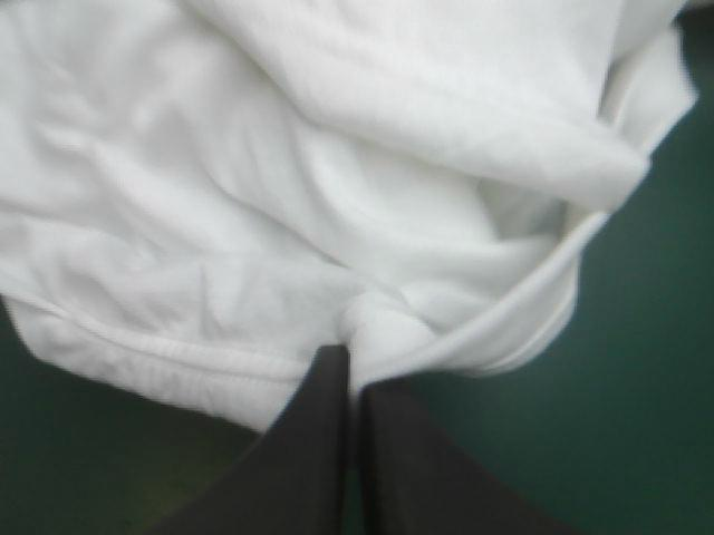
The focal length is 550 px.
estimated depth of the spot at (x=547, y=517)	6.0 centimeters
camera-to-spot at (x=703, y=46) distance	22.0 centimeters
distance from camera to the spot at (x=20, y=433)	21.1 centimeters
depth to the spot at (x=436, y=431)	8.4 centimeters
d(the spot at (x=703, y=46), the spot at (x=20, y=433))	30.4 centimeters
